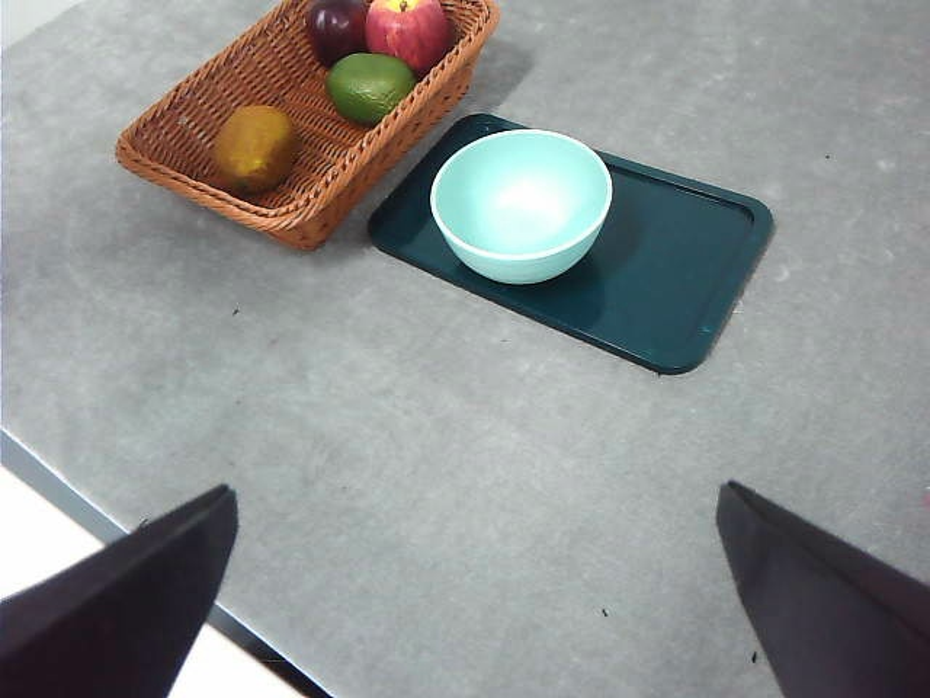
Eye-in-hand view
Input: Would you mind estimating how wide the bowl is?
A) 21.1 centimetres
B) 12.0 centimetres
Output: B
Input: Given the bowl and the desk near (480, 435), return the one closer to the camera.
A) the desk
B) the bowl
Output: A
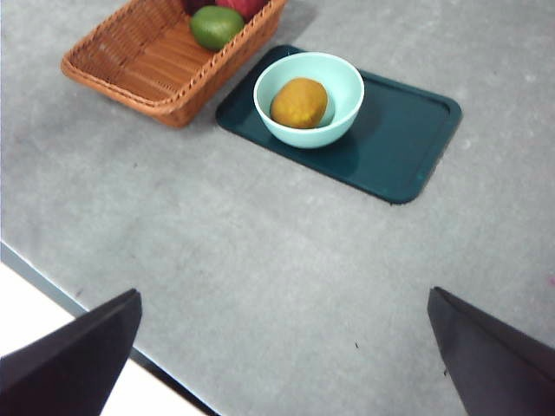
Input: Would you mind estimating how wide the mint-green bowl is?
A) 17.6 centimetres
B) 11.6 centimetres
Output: B
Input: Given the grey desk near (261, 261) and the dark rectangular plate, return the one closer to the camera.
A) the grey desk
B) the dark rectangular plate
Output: A
